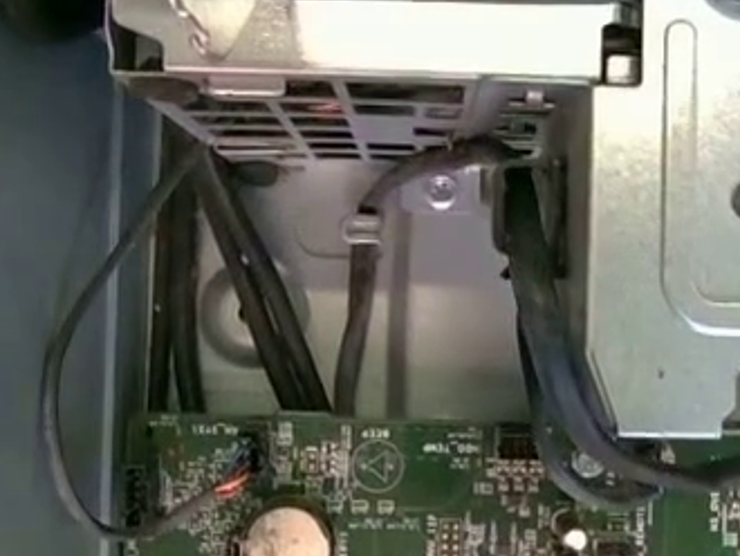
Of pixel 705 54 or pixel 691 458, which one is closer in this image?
pixel 705 54

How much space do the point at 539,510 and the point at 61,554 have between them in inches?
4.19

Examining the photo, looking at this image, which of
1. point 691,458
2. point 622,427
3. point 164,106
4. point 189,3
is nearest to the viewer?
point 189,3

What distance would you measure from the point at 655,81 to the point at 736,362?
1.70 inches

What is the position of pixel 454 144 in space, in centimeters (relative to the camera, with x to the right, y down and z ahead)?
(1.8, -2.8, 18.9)

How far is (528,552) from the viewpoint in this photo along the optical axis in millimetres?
210

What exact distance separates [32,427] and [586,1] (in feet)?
0.410

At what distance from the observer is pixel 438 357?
0.744ft

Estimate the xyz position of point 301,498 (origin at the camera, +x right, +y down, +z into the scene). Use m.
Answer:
(-0.016, 0.053, 0.213)

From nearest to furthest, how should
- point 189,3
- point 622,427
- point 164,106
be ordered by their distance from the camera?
1. point 189,3
2. point 622,427
3. point 164,106

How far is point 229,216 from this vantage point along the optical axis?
0.221 m

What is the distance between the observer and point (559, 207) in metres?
0.147

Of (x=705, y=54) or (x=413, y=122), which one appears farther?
(x=413, y=122)

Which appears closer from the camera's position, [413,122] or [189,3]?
[189,3]

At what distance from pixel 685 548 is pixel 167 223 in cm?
15.1

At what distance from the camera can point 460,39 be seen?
0.134 m

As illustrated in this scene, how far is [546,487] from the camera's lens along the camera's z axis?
21.0 centimetres

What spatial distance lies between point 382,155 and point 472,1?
0.082 m

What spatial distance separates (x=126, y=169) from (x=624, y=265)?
0.128 m

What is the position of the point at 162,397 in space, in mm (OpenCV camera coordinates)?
(-52, 30, 227)

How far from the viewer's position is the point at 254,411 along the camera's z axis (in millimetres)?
231

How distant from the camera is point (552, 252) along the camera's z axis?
5.78 inches

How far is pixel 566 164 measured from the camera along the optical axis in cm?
14.5
